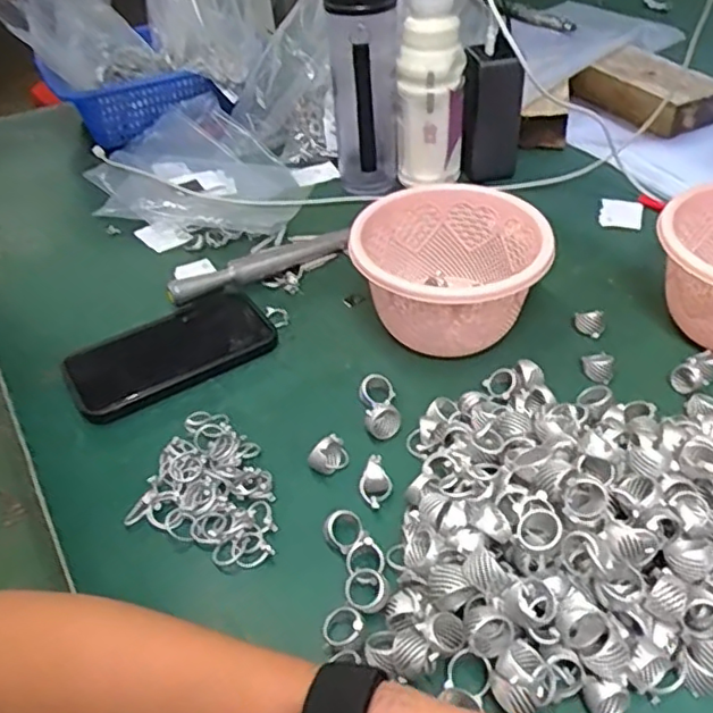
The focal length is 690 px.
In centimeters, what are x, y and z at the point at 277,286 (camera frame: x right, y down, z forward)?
(-7.2, -6.4, 63.0)

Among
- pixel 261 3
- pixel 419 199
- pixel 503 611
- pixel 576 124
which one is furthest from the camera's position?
pixel 261 3

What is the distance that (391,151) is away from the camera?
0.746m

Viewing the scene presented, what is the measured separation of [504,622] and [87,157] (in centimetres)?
72.2

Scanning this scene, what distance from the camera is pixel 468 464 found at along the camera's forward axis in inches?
16.93

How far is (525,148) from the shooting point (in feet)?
2.588

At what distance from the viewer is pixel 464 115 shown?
2.330 ft

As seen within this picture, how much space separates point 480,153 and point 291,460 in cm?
43.1

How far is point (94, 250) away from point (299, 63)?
31.0cm

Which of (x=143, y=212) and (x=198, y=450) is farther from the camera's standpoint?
(x=143, y=212)

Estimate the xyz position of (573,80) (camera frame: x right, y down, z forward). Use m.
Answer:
(0.262, -0.334, 0.834)

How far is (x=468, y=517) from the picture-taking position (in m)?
0.403

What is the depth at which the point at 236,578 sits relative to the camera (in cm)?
41.7

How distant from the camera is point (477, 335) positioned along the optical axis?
53.7 cm

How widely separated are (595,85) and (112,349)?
0.647 meters

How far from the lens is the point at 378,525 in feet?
1.445

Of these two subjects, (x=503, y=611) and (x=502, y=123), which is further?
(x=502, y=123)

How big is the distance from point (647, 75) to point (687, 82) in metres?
0.048

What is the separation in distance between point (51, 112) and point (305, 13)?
358 millimetres

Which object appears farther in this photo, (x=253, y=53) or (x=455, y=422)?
(x=253, y=53)

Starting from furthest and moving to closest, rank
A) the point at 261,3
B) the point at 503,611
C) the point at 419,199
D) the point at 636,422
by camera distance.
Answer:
the point at 261,3
the point at 419,199
the point at 636,422
the point at 503,611

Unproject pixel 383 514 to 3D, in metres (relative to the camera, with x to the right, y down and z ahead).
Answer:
(0.017, 0.102, 0.443)

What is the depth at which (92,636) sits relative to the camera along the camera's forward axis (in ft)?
0.848
